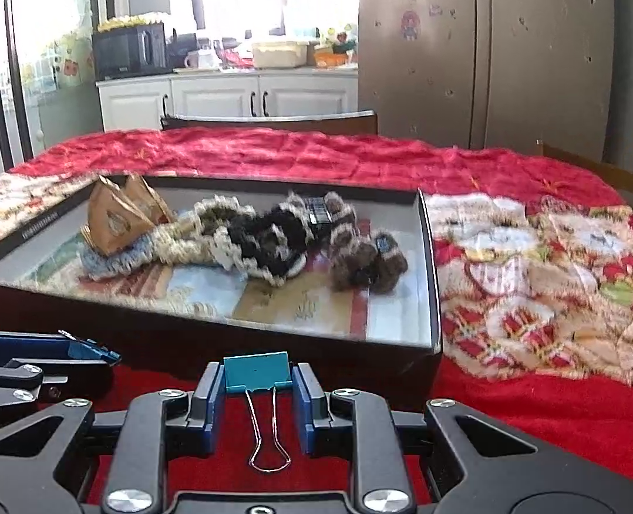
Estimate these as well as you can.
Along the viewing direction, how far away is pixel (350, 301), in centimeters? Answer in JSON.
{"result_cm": 28.2}

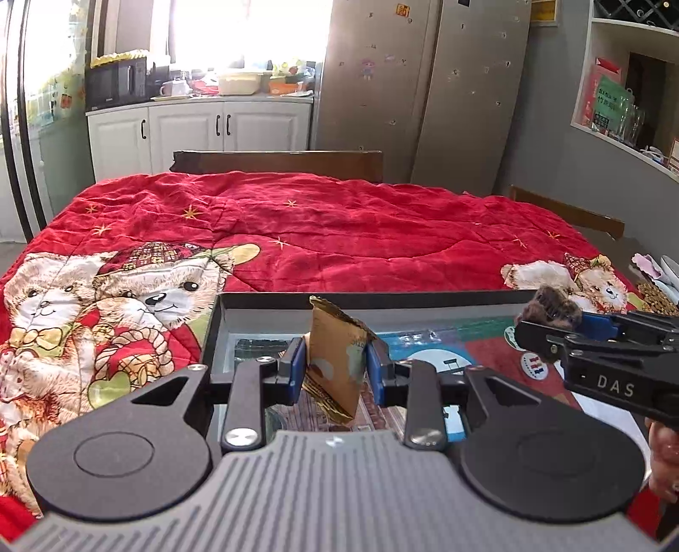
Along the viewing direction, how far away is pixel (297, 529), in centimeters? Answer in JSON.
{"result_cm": 3.6}

